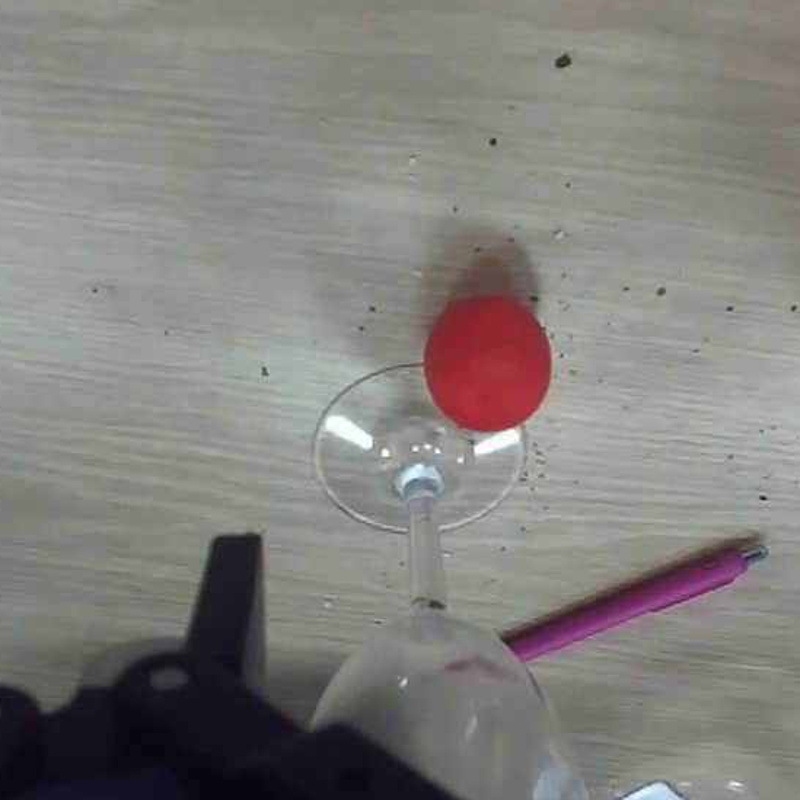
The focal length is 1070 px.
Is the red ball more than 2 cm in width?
yep
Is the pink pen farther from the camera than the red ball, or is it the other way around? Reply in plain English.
Of the pair the pink pen and the red ball, the one farther out is the pink pen.
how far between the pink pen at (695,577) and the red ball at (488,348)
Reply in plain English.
Taking depth into account, the pink pen at (695,577) and the red ball at (488,348) are 15.5 cm apart.
